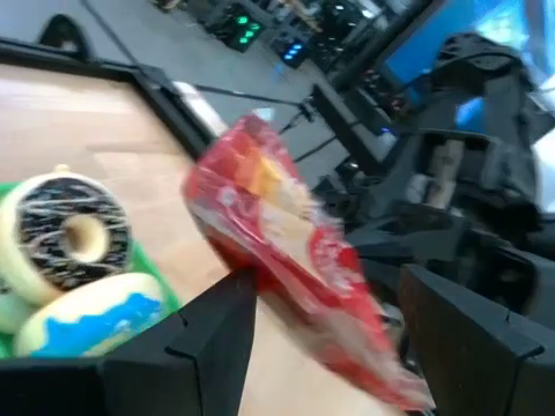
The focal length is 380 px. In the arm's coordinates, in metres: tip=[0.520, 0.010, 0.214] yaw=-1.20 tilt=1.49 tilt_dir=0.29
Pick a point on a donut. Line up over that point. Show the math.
Donut: at (61, 242)
Where the gripper would land: (326, 277)
Gap right in the image ≈ -0.070 m
Gap up in the image ≈ 0.093 m
Image right, in the arm's axes = (cos(yaw), sin(yaw)) = (cos(-1.20), sin(-1.20)) = (0.362, -0.932)
Image up, in the arm's axes = (-sin(yaw), cos(yaw)) = (0.932, 0.362)
Move = gap right × image right + gap up × image up = -0.070 × (0.362, -0.932) + 0.093 × (0.932, 0.362) = (0.061, 0.099) m
Goal = tip + move = (0.520, 0.010) + (0.061, 0.099) = (0.581, 0.109) m
Length of the move = √(0.061² + 0.099²) = 0.116 m
Lined up before the move (within 0.02 m)? 0.116 ≥ 0.02, so no
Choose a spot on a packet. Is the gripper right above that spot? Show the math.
Packet: at (267, 227)
Where the gripper would land: (326, 277)
Gap right in the image ≈ -0.025 m
Gap up in the image ≈ -0.003 m
Image right, in the arm's axes = (cos(yaw), sin(yaw)) = (cos(-1.20), sin(-1.20)) = (0.362, -0.932)
Image up, in the arm's axes = (-sin(yaw), cos(yaw)) = (0.932, 0.362)
Move = gap right × image right + gap up × image up = -0.025 × (0.362, -0.932) + (-0.003) × (0.932, 0.362) = (-0.012, 0.022) m
Goal = tip + move = (0.520, 0.010) + (-0.012, 0.022) = (0.508, 0.032) m
Length of the move = √((-0.012)² + 0.022²) = 0.025 m
Lined up (within 0.02 m)? 0.025 ≥ 0.02, so no
